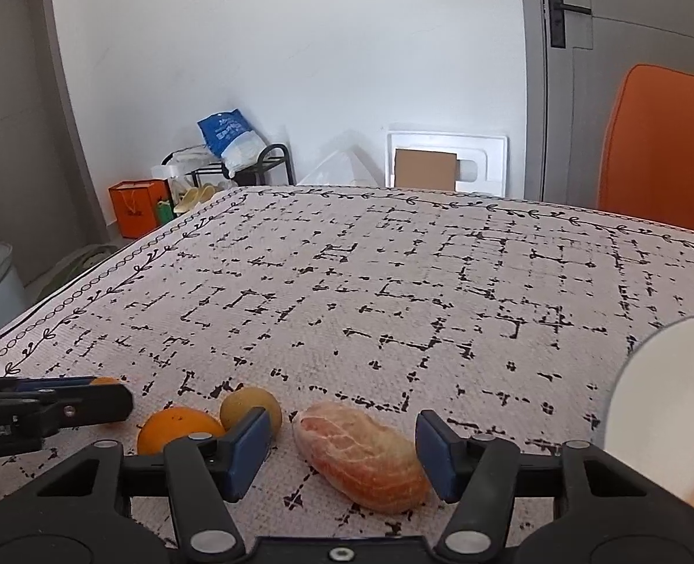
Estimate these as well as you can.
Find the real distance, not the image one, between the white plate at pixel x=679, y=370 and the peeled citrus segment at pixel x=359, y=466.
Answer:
14.5cm.
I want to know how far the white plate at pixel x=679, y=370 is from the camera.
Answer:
14.7cm.
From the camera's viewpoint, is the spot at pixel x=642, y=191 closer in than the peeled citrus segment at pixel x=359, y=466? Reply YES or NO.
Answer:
NO.
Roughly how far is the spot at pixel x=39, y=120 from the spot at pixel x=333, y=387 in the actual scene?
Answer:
265.1cm.
